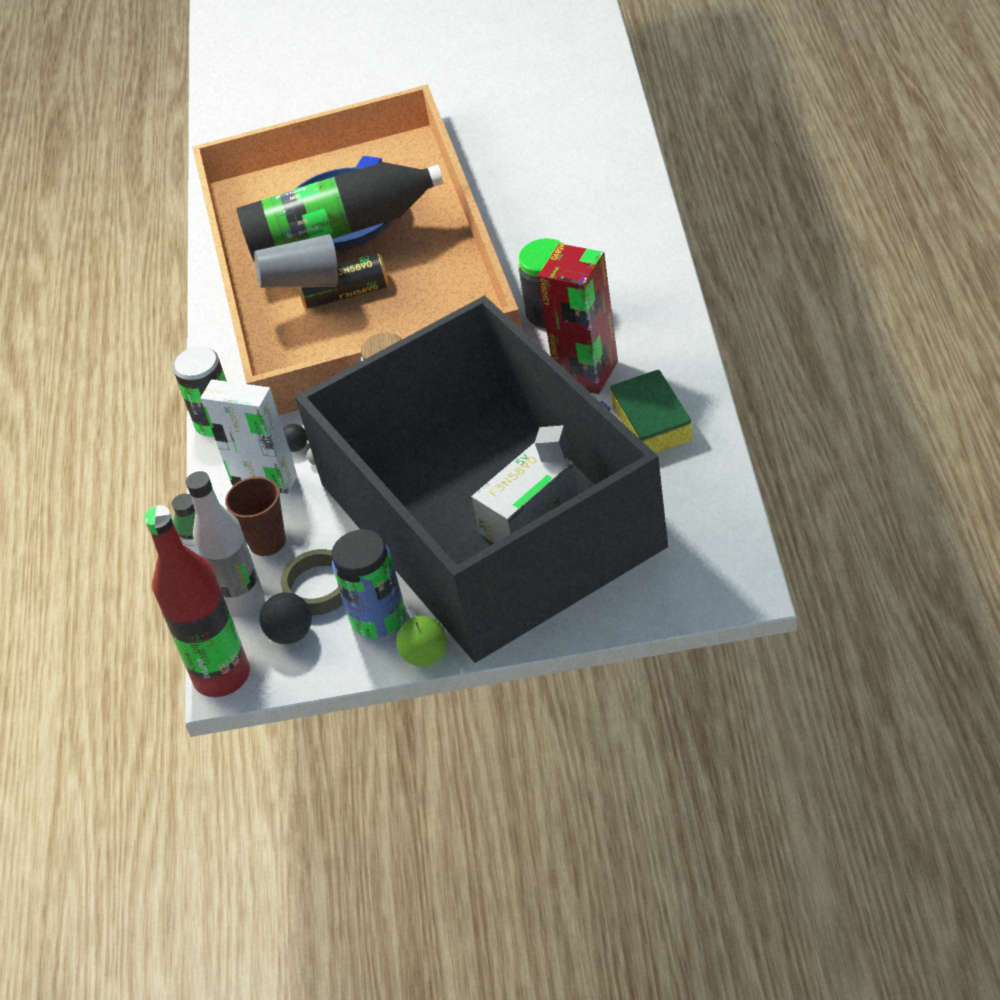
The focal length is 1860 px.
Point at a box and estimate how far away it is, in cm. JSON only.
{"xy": [522, 494], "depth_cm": 240.1}
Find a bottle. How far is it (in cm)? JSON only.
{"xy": [335, 205], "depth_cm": 278.8}
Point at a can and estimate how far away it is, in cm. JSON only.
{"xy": [349, 282], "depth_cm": 279.4}
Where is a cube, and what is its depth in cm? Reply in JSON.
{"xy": [552, 444], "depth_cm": 240.5}
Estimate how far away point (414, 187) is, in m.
2.810
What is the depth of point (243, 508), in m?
2.489
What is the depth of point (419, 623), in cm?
230.3
